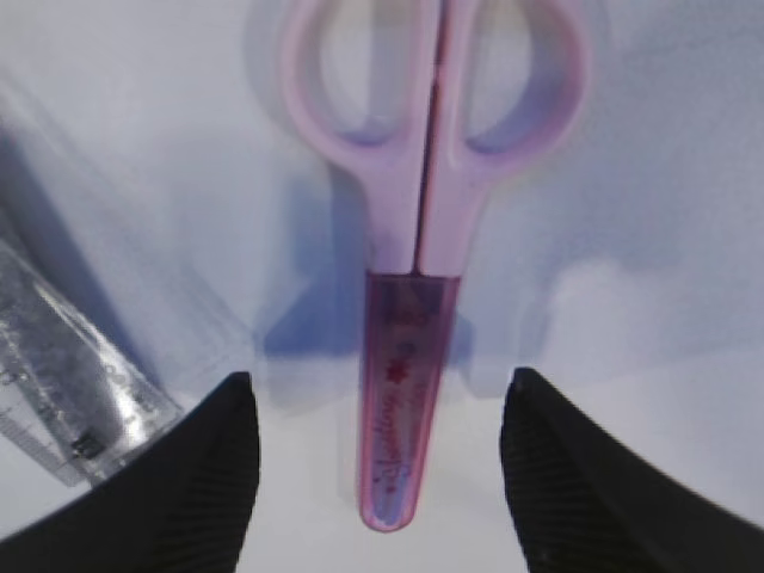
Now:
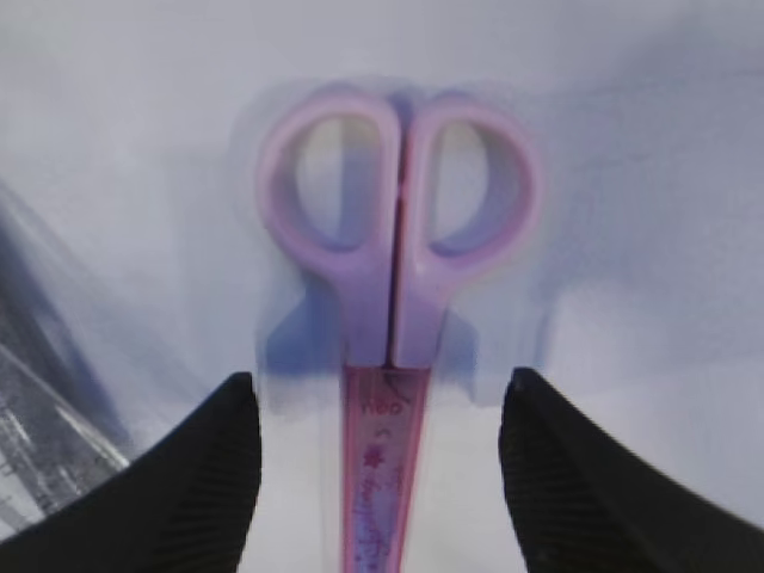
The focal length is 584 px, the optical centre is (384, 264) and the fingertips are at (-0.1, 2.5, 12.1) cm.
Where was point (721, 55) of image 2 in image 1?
out of view
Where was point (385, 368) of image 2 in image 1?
[412, 277]
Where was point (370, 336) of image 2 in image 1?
[398, 238]
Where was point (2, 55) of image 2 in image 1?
out of view
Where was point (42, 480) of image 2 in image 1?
[44, 391]
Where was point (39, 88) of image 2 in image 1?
out of view
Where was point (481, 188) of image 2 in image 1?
[522, 79]
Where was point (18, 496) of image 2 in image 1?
[19, 407]
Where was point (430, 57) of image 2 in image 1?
out of view
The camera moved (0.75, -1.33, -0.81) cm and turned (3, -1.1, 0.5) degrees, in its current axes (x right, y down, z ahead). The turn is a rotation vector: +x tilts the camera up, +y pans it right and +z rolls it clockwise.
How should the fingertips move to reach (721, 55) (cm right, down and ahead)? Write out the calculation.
Match in image 1: out of view, so can't triangulate
Depth ≈ 10.6 cm
Right of the camera = (x - centre x) * depth / focal length = (721 - 384) * 10.6 / 584 = 6.1 cm
Down from the camera = (y - centre y) * depth / focal length = (55 - 264) * 10.6 / 584 = -3.8 cm
Offset = (right, down, depth) - fingertips = (6.1, -3.8, 10.6) - (-0.1, 2.5, 12.1) = (6.2, -6.3, -1.5) cm
Would closing now pinch that exact spot? no
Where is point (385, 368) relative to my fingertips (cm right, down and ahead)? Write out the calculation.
Match in image 1: (412, 277)
Lens distortion: small
Without the rotation = (412, 277) rotated by (-3, 1.1, -0.5) degrees = (424, 307)
Disparity in y = 307 - 368 = -61 px
Pixels from centre = 307 - 264 = 43 px
Depth = (focal length * move down - pixels from centre * move ahead) / disparity = (584 * (-1.33) - 43 * (-0.81)) / (-61) = (-776.72 - (-34.83)) / (-61) = -741.89 / (-61) = 12.2 cm
Right of the camera = (x - centre x) * depth / focal length = (385 - 384) * 12.2 / 584 = 0.0 cm
Down from the camera = (y - centre y) * depth / focal length = (368 - 264) * 12.2 / 584 = 2.2 cm
Offset = (right, down, depth) - fingertips = (0.0, 2.2, 12.2) - (-0.1, 2.5, 12.1) = (0.1, -0.3, 0.1) cm
Would closing now pinch that exact spot? yes
